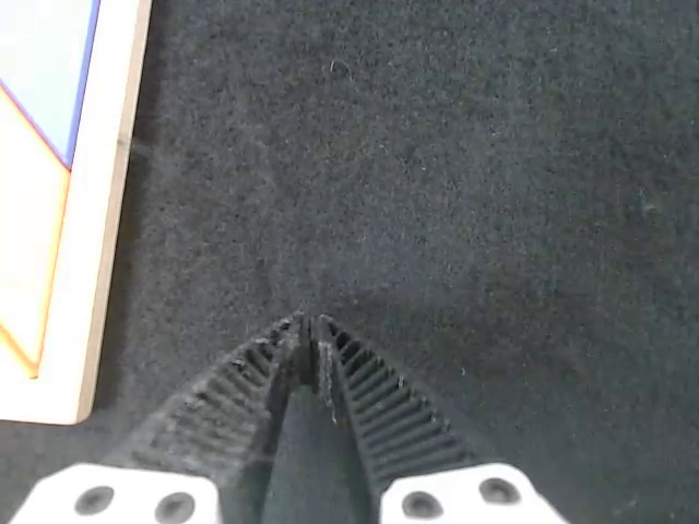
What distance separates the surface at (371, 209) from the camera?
16 centimeters or so.
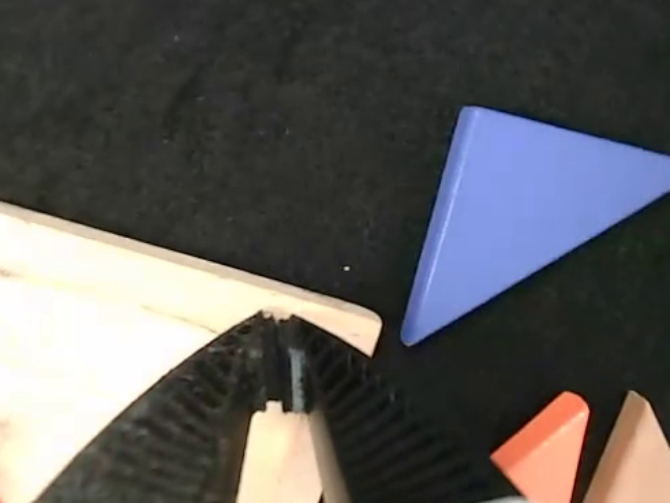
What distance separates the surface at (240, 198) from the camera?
12 centimeters or so.
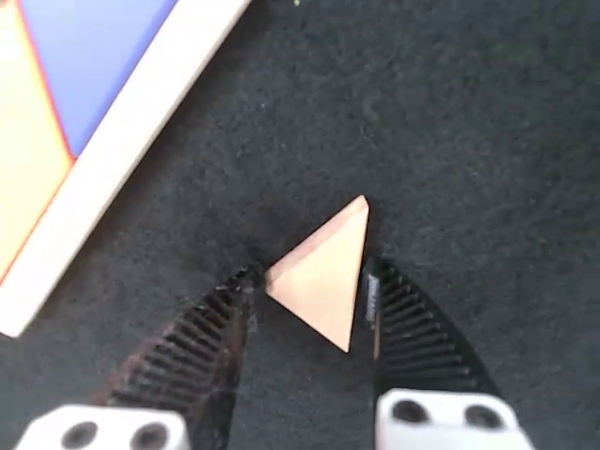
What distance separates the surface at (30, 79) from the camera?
10 centimeters or so.
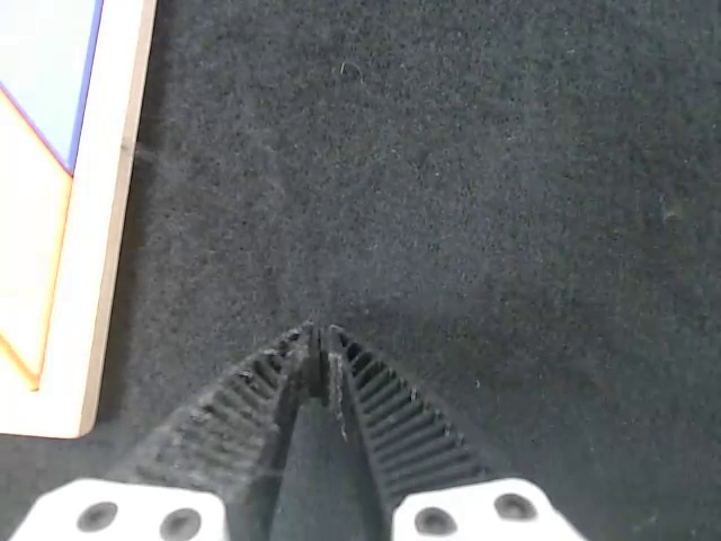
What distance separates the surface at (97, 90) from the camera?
15 centimeters or so.
